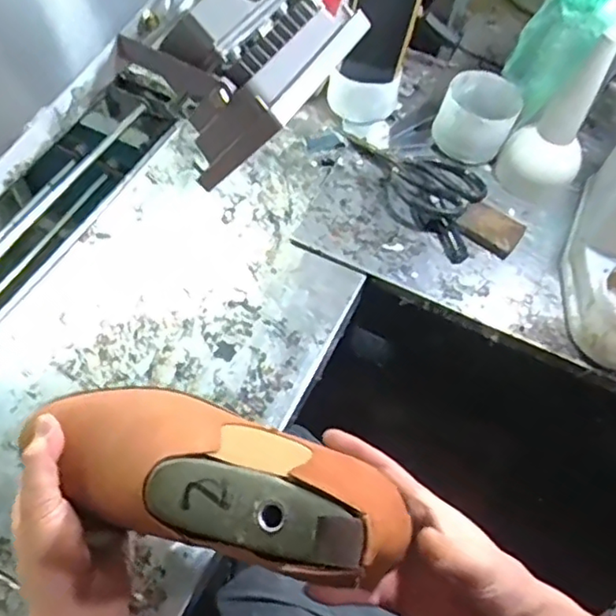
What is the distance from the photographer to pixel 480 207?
712mm

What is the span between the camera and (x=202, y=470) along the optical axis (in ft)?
0.961

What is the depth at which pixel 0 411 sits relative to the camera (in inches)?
21.29

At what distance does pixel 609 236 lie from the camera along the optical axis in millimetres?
641

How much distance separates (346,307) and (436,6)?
137.4cm

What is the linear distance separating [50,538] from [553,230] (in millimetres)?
620

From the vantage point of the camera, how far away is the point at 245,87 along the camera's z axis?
1.070 ft

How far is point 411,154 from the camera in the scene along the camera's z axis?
0.750m

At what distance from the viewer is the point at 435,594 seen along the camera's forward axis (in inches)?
16.18

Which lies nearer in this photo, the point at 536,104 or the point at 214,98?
the point at 214,98

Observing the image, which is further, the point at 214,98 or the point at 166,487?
the point at 214,98

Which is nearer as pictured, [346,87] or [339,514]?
[339,514]

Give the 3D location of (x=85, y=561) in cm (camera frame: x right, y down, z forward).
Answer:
(-14.5, 16.5, 37.8)

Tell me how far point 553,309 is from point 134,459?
479 mm

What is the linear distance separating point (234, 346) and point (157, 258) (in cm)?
13.7

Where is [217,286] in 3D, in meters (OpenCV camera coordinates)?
(-0.097, -0.022, 0.639)

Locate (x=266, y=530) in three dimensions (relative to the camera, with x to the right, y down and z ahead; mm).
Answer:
(-20, 106, 281)

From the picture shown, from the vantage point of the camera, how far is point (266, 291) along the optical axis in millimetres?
638

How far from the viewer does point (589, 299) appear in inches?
24.55

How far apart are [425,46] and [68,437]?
27.93 inches

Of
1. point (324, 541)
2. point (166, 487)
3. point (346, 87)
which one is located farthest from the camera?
point (346, 87)

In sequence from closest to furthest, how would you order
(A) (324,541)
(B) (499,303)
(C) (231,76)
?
(A) (324,541) → (C) (231,76) → (B) (499,303)

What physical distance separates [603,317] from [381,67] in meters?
0.400
